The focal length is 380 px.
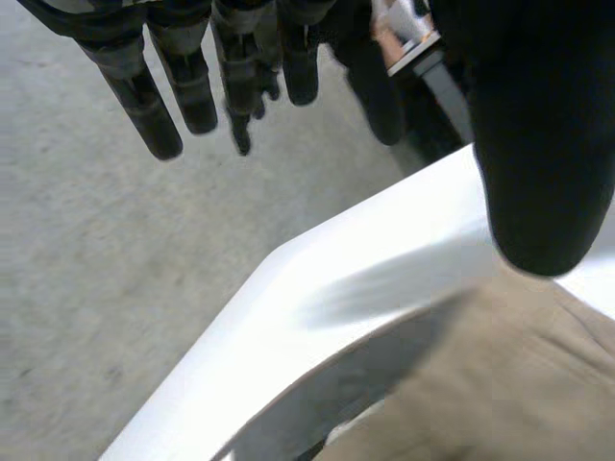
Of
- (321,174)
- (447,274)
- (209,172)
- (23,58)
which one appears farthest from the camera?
(321,174)

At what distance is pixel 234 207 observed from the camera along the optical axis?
0.924 m

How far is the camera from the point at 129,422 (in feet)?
2.005

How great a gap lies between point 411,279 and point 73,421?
1.805ft

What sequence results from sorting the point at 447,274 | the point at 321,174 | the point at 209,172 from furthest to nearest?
the point at 321,174, the point at 209,172, the point at 447,274

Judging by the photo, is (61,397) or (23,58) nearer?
(61,397)

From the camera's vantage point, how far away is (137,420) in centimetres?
58.9

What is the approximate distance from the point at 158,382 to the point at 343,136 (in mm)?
1036

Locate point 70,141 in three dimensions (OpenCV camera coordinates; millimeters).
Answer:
(-450, -175, 708)

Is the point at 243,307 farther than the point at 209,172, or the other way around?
the point at 209,172

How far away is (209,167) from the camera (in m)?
0.912

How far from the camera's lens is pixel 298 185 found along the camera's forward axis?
1116 mm

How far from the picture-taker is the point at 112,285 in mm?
671

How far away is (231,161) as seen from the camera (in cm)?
96.7

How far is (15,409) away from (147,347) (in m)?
0.197

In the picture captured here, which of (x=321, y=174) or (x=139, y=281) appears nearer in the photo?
(x=139, y=281)

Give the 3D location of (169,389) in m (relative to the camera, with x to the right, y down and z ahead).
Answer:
(-0.224, 0.252, 0.605)

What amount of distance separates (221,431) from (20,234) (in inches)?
18.88

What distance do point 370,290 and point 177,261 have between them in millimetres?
488

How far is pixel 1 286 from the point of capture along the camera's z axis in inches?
22.18

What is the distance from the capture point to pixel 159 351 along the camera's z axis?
686mm

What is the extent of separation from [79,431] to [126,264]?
27.8cm

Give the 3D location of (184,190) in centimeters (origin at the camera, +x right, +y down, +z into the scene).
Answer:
(-27.8, -9.6, 84.2)
